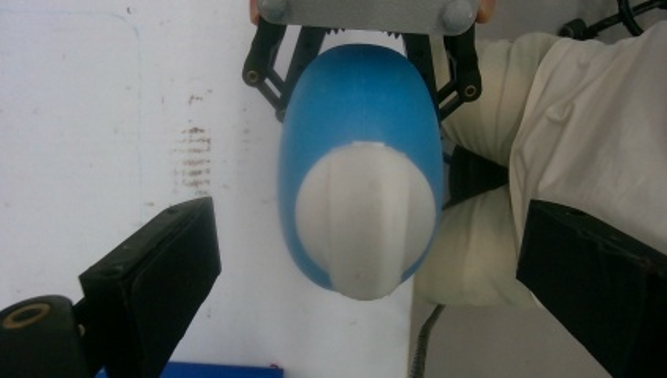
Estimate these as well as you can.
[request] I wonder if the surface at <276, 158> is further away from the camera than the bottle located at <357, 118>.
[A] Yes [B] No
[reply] [A] Yes
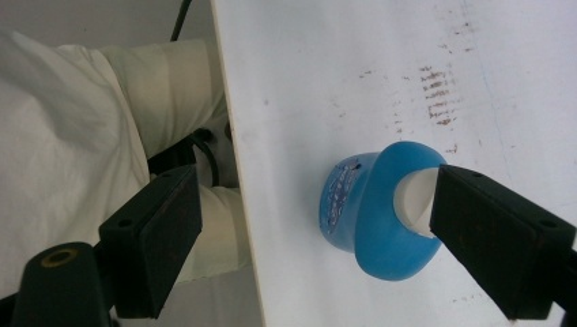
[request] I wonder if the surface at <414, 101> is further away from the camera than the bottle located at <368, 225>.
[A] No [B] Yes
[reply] [B] Yes
